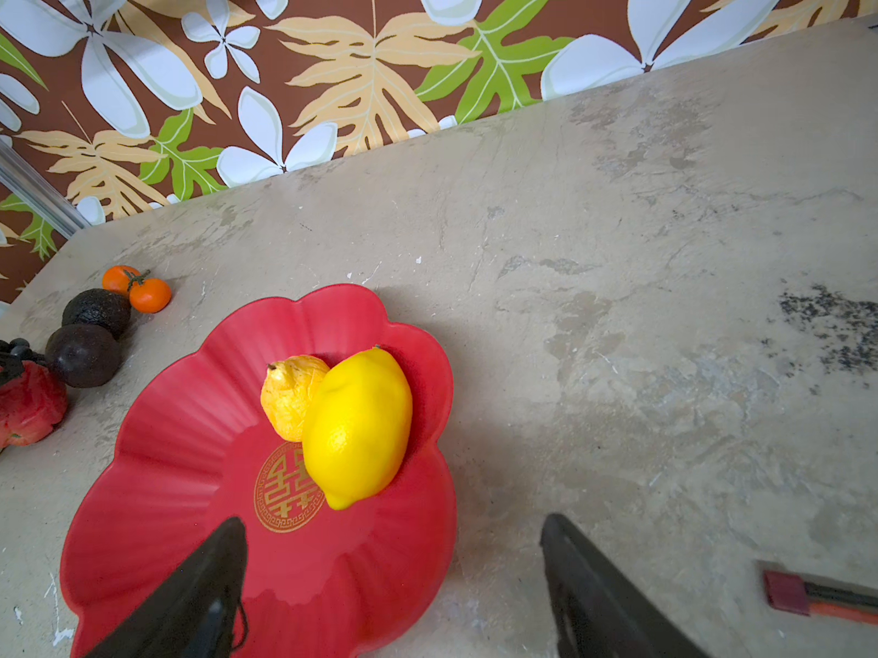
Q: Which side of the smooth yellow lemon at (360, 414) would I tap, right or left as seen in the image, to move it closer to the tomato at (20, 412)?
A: Right
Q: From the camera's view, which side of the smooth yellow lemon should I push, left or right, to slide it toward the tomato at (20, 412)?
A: Right
